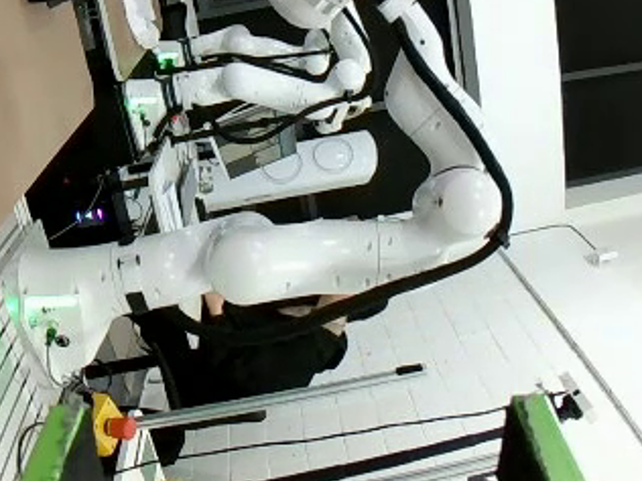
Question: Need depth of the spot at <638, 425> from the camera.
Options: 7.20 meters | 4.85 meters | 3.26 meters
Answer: 3.26 meters

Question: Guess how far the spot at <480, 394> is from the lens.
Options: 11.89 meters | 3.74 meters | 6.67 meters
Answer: 3.74 meters

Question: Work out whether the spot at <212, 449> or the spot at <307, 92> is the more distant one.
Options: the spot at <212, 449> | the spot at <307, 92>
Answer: the spot at <212, 449>

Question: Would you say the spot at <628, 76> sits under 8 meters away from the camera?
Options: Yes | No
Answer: Yes

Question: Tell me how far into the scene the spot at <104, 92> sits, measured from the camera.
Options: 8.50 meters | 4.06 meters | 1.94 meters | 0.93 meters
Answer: 1.94 meters

